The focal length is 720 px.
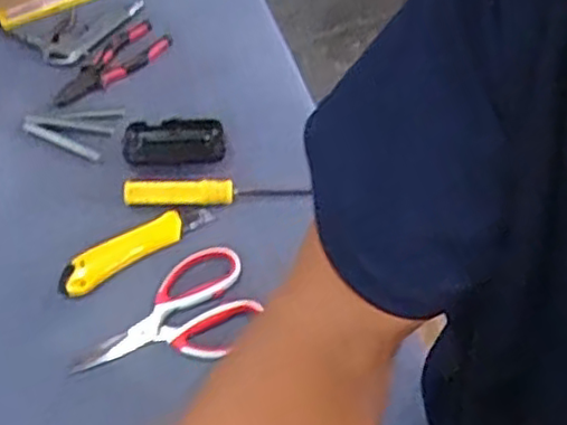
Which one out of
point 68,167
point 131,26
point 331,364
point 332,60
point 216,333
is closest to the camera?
point 331,364

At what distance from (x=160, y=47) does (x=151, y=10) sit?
2.28 inches

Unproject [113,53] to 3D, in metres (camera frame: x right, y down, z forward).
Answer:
(-0.203, -0.191, 0.861)

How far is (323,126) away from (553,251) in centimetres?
12.7

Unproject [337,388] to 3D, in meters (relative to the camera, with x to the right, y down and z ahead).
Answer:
(0.023, 0.077, 0.317)

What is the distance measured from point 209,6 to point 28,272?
443mm

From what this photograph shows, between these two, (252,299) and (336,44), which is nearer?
(252,299)

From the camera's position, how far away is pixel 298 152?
2.574 ft

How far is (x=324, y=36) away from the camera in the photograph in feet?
6.181

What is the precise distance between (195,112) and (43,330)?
11.31 inches

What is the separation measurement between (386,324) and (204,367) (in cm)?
39.3

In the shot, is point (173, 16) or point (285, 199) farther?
point (173, 16)

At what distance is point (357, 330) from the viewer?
1.066ft

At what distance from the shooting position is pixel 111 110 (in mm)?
830

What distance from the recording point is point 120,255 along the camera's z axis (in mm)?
731

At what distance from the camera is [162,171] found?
777 mm

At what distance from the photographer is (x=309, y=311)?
0.331 m

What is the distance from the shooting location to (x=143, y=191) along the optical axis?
2.469 ft

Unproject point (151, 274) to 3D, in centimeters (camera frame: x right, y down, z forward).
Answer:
(-13.4, 6.3, 73.2)

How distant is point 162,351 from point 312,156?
39.0cm

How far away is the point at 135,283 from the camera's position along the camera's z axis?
0.731m

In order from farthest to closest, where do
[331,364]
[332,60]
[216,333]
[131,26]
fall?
1. [332,60]
2. [131,26]
3. [216,333]
4. [331,364]
